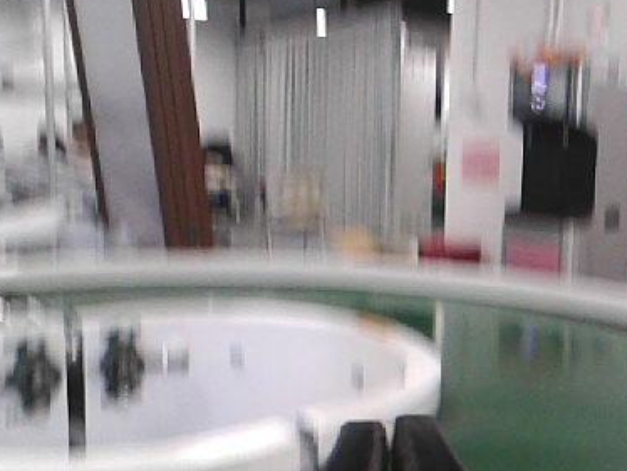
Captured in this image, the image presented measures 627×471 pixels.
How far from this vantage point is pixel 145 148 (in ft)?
7.200

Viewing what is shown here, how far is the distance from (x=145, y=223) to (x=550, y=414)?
1618 millimetres

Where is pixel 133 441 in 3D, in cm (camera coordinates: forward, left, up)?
(115.8, 24.6, -28.4)

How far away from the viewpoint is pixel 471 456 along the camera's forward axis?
0.753 m

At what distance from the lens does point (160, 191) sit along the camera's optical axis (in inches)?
85.19

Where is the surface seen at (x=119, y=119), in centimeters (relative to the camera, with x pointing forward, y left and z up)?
(230.7, 51.6, 31.0)

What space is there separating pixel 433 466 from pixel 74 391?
1081mm

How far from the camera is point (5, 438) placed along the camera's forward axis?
1.046m

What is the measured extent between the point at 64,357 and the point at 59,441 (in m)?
0.110

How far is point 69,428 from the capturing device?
1113 millimetres

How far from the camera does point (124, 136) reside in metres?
2.308

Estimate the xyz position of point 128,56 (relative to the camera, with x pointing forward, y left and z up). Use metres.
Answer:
(2.169, 0.462, 0.451)

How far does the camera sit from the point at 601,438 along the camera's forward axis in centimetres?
79.8

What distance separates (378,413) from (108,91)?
1786 millimetres

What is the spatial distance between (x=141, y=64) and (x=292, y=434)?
5.138 feet

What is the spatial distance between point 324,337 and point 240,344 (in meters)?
0.129

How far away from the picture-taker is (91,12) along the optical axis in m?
2.324

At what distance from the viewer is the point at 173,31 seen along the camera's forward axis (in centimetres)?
212.3
